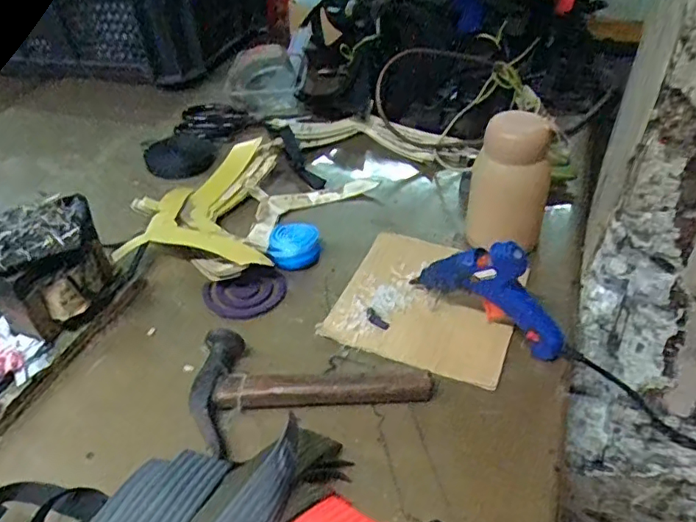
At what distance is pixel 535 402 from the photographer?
44.1cm

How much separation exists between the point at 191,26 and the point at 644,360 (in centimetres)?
83.4

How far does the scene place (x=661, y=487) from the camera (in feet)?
1.773

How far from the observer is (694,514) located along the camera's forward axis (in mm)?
549

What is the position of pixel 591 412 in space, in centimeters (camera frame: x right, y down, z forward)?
(23.5, 14.7, 54.7)

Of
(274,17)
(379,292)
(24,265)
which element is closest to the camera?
(24,265)

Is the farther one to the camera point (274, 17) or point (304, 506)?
point (274, 17)

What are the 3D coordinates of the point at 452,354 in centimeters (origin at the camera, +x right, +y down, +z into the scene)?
(8.9, 7.9, 48.1)

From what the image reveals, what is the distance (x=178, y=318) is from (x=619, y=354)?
407mm

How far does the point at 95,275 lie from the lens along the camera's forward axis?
490 millimetres

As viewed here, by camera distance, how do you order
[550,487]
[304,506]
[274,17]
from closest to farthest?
[304,506] → [550,487] → [274,17]

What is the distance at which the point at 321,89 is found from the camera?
1.013m

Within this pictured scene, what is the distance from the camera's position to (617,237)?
0.441 m

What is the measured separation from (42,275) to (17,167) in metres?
0.434

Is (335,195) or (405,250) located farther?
(335,195)

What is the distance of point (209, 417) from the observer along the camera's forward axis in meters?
0.422

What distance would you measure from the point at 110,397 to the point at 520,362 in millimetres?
340

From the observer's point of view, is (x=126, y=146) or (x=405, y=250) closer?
(x=405, y=250)

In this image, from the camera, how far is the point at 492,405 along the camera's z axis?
44.1 cm

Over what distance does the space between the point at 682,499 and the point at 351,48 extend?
2.414 feet

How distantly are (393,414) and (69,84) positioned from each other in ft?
2.843

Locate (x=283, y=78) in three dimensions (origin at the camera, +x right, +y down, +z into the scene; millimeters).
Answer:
(-100, -283, 874)

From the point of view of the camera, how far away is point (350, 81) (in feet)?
3.084
